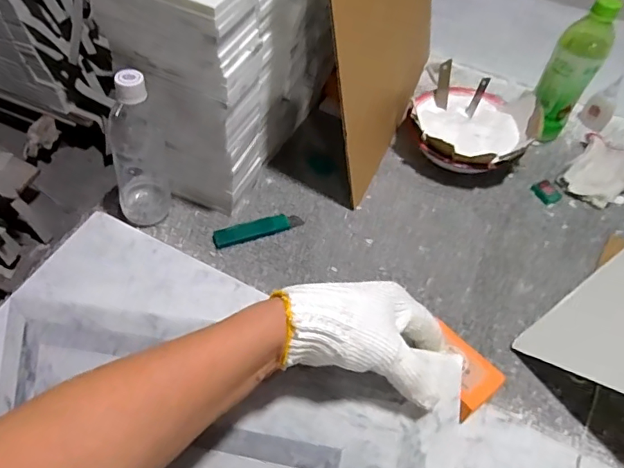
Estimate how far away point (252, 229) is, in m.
0.641
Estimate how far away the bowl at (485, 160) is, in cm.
72.6
